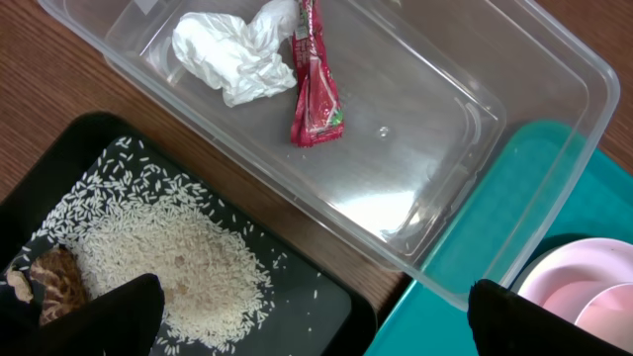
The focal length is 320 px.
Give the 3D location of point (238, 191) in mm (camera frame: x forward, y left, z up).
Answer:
(274, 67, -10)

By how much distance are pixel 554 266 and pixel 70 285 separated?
404 millimetres

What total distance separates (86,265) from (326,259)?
0.194 metres

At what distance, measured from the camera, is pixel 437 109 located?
29.8cm

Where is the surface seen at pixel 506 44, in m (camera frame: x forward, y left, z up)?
(0.232, -0.138, 0.098)

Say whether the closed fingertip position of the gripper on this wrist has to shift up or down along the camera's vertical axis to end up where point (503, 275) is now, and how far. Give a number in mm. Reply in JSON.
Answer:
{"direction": "down", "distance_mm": 24}

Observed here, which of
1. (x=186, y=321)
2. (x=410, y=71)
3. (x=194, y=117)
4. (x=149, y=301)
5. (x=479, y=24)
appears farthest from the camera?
(x=410, y=71)

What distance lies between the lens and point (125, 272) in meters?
0.256

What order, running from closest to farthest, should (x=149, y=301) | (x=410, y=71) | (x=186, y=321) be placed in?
(x=149, y=301), (x=186, y=321), (x=410, y=71)

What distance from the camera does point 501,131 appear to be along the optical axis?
301 mm

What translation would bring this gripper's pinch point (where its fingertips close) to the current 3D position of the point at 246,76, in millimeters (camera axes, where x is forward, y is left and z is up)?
(125, 48, 104)

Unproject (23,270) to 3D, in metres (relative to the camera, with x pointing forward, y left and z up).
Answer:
(0.247, 0.229, -0.071)

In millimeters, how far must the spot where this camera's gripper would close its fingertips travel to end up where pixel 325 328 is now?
205

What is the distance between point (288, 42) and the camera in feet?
0.881

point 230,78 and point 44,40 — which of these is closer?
point 230,78

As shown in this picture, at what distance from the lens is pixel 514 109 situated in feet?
0.959

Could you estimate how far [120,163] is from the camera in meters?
0.260

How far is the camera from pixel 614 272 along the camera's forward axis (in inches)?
11.89

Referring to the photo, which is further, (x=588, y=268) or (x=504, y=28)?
(x=588, y=268)

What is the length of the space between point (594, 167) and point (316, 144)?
0.275 metres

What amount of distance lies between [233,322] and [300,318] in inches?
2.17

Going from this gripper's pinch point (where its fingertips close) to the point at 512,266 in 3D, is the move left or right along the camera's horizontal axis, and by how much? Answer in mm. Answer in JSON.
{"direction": "right", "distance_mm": 117}

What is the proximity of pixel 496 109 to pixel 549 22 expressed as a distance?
10.9cm

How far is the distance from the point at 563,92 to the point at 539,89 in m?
0.018

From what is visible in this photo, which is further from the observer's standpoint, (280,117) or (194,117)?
(280,117)

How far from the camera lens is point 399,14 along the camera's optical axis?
0.934ft

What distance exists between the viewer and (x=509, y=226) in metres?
0.302
